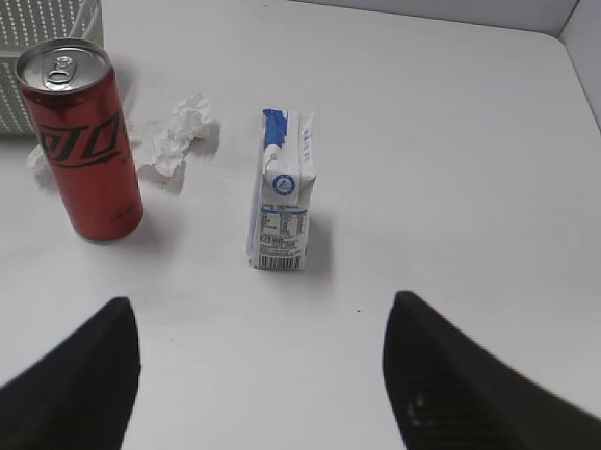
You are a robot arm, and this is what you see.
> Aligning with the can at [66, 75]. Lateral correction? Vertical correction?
11.1 cm left, 3.2 cm up.
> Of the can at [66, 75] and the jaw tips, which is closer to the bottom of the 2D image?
The jaw tips.
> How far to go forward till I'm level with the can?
21.1 cm.
